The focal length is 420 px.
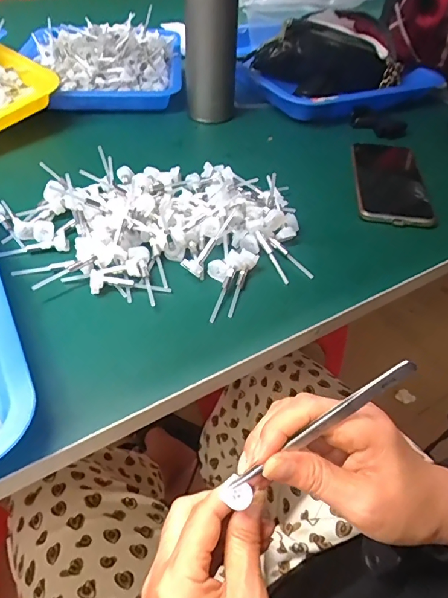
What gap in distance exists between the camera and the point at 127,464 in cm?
64.1

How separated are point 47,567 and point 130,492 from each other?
0.111m

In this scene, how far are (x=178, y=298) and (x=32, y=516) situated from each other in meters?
0.317

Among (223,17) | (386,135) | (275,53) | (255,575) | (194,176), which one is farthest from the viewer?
(275,53)

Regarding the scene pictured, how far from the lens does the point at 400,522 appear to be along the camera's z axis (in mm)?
227

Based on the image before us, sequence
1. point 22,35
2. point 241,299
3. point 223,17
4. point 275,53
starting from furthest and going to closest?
point 22,35 > point 275,53 > point 223,17 > point 241,299

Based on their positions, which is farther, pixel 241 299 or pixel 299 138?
pixel 299 138

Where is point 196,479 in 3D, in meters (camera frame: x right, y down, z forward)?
(-0.047, 0.309, 0.725)

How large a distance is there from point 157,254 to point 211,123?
11.78 inches

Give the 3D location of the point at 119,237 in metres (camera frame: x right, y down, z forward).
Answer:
(-0.091, -0.054, 0.369)

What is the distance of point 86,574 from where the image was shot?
0.404 meters

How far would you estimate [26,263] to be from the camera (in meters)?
0.377

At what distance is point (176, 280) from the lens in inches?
14.34

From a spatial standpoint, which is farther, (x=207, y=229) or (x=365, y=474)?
(x=207, y=229)

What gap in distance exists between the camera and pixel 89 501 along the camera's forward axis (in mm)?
468

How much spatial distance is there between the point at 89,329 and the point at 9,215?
163 millimetres

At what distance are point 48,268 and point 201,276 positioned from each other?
5.22 inches

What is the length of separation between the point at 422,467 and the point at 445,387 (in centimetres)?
106.3

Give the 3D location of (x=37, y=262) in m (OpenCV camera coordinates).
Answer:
(-0.168, -0.033, 0.380)

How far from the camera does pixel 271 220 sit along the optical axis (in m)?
0.396

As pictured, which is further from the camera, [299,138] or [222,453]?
[222,453]

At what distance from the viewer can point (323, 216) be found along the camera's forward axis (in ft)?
1.949

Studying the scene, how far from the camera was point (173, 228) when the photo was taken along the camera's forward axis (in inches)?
15.29
